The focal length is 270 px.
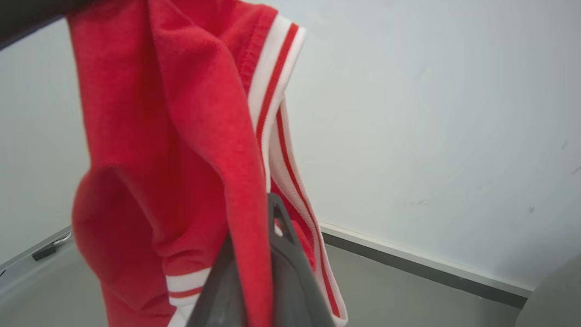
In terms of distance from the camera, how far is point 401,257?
63.4 cm

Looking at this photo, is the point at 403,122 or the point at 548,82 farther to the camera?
the point at 403,122

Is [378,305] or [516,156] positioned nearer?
[516,156]

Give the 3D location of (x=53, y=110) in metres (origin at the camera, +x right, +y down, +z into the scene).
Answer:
(-0.563, -0.131, 0.594)

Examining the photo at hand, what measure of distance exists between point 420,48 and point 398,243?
418 mm

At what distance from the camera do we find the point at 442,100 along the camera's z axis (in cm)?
48.7

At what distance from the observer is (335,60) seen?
0.55 meters

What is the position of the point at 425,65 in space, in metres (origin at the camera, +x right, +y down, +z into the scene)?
(0.227, -0.164, 0.481)

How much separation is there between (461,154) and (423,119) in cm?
9.4

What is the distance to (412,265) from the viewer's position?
632 millimetres

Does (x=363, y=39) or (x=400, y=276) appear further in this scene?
(x=400, y=276)

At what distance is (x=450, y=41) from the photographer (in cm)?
45.2

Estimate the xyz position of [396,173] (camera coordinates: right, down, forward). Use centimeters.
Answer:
(22.3, 2.3, 57.7)

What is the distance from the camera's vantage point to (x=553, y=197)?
0.45 meters

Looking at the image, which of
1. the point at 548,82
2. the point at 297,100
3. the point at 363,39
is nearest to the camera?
the point at 548,82

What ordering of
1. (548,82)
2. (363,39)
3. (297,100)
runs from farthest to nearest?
(297,100) → (363,39) → (548,82)

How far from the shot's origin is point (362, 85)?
547 mm

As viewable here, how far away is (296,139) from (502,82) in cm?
39.5

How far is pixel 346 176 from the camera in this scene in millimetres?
640

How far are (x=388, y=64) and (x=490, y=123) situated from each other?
0.20 m

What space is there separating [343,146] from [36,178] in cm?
74.0

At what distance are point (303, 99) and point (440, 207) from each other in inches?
14.59

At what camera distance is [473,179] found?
0.51 meters
